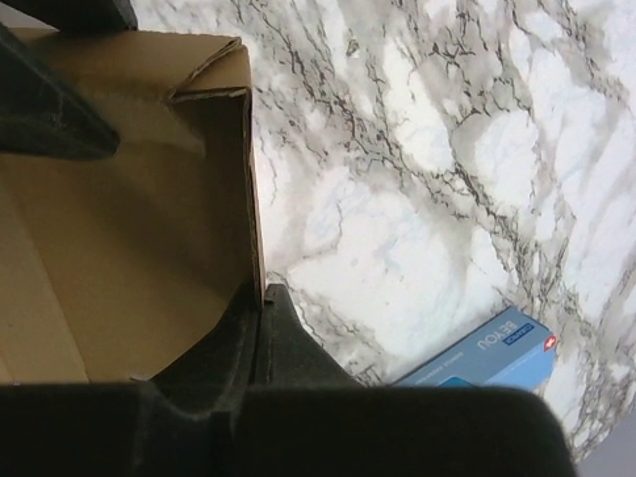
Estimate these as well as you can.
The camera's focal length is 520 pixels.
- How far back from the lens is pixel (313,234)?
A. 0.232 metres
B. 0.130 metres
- A
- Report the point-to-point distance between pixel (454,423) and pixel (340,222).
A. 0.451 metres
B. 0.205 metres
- B
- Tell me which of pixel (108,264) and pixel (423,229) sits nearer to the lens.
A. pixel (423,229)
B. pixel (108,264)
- B
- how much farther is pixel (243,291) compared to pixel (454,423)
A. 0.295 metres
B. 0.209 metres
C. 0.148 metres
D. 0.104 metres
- D
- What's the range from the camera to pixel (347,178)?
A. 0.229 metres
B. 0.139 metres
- A
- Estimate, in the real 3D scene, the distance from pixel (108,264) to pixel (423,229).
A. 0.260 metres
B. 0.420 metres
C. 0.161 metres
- C
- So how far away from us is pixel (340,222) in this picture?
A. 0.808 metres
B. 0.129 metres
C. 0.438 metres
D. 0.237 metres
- D
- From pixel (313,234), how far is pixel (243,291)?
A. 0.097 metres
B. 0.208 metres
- A
